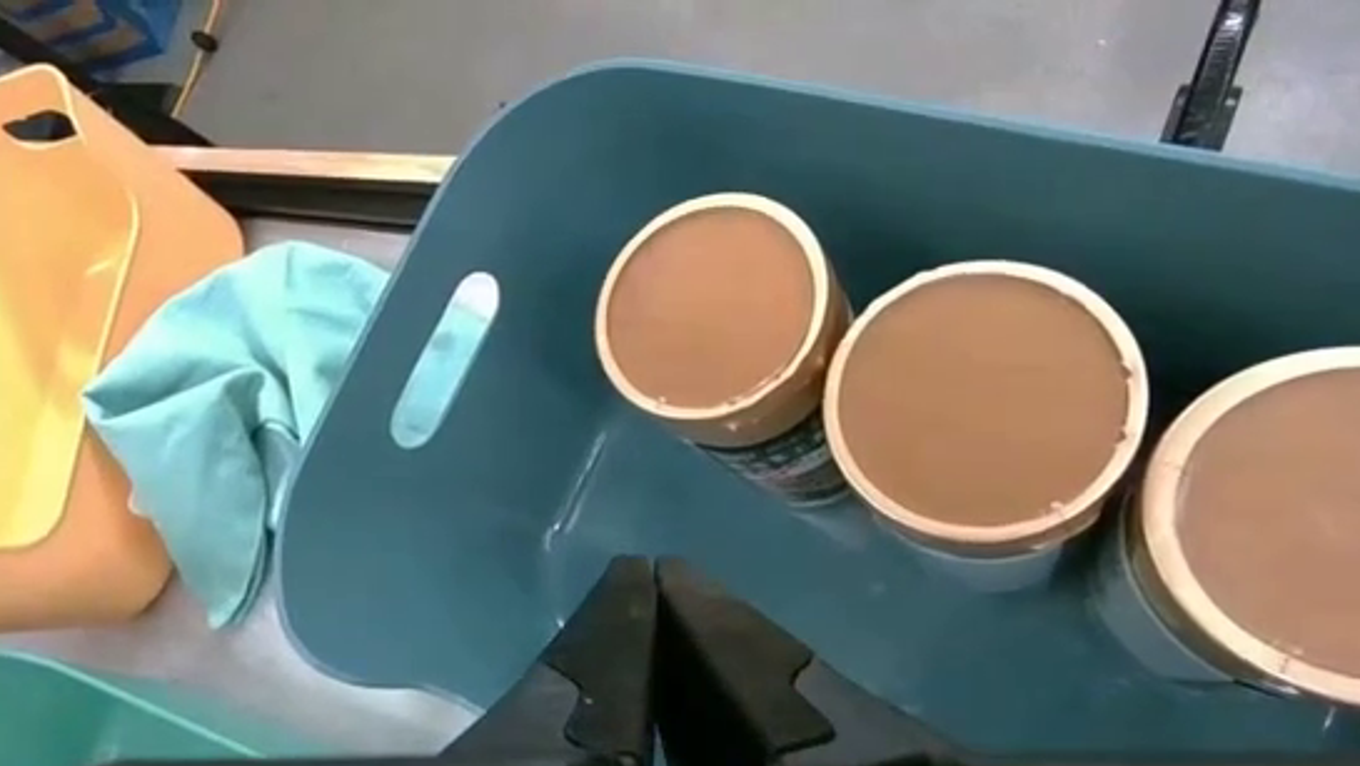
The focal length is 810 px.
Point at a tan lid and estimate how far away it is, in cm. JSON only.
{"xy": [984, 410], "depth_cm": 15.9}
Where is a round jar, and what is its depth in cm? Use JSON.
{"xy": [1228, 600], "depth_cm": 13.5}
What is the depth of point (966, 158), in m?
0.176
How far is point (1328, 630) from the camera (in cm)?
12.8
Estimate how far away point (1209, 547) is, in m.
0.138
